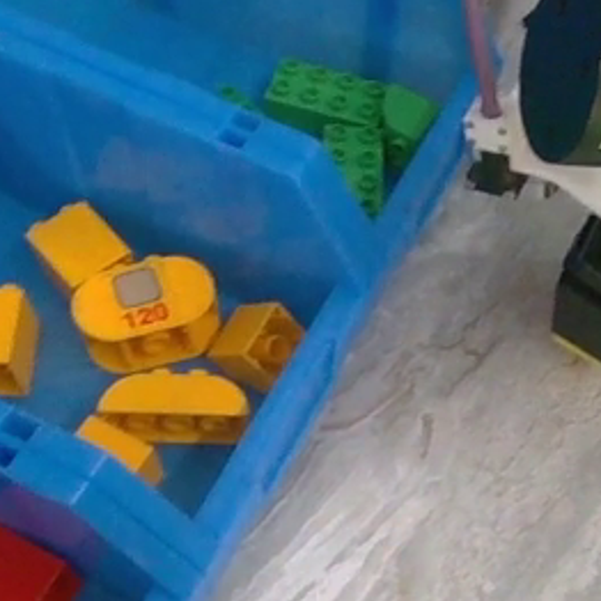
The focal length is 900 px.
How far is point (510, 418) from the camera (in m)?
0.446
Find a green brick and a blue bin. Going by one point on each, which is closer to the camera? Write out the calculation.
Green brick: at (310, 97), depth ≈ 48.6 cm
Blue bin: at (35, 63), depth ≈ 36.3 cm
Depths: 36.3 < 48.6
Closer: blue bin
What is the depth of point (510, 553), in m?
0.415
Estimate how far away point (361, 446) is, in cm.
43.0
